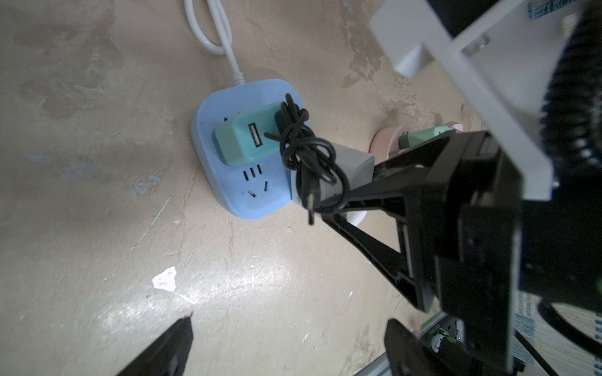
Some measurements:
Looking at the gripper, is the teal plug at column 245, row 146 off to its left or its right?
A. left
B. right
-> A
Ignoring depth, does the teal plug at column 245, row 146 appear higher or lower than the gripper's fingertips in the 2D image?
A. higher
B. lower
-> A
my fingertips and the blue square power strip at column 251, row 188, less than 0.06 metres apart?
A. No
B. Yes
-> A
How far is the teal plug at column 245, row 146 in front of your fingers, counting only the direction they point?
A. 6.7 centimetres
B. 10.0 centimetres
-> A
